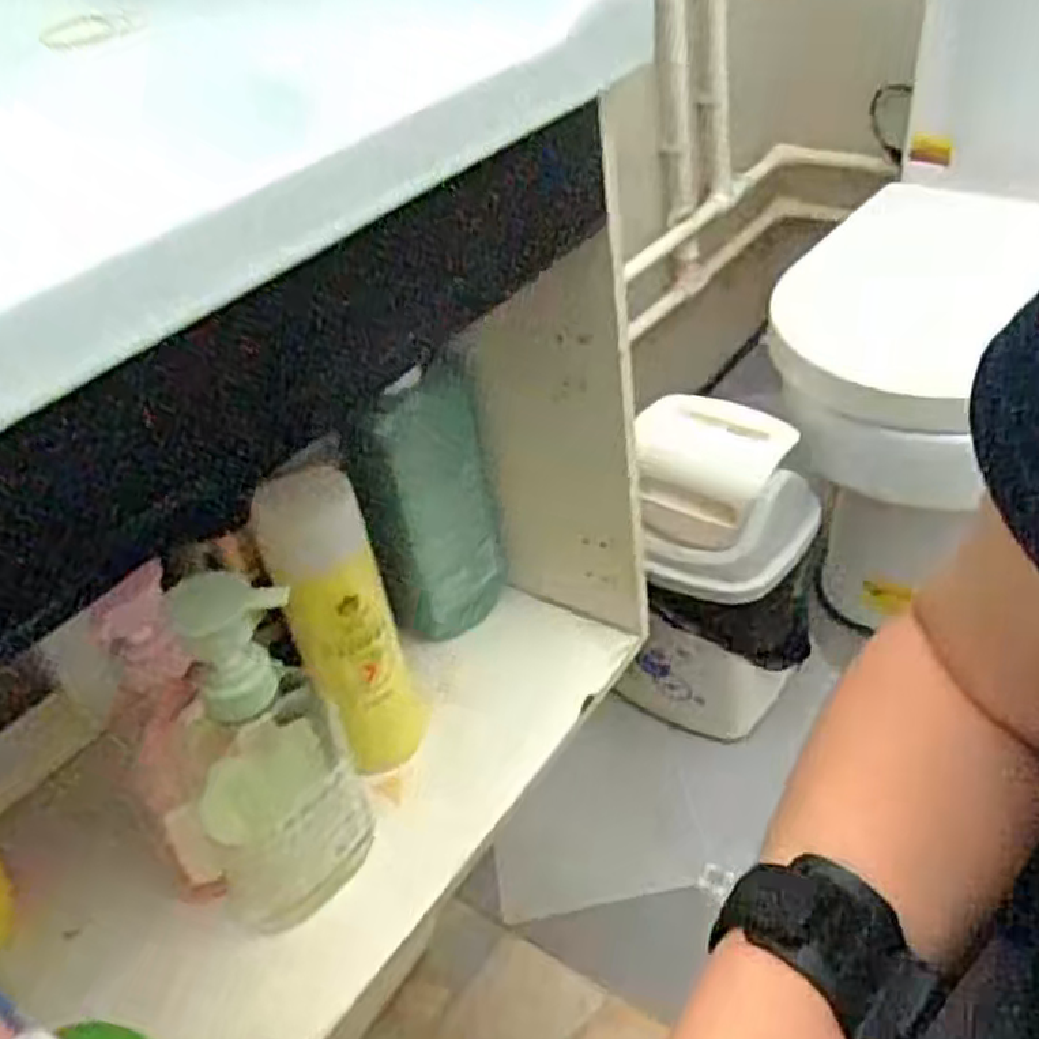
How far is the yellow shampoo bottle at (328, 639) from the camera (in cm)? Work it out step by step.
Edge pixels: (291, 473), (390, 774)
True span: about 18.7 cm
Apparent span = sqrt((390 - 291)^2 + (774 - 473)^2) = 317 px
Focal length: about 1010 px
Distance = focal length * true span / apparent span = 1010 * 18.7 / 317 = 59.6 cm
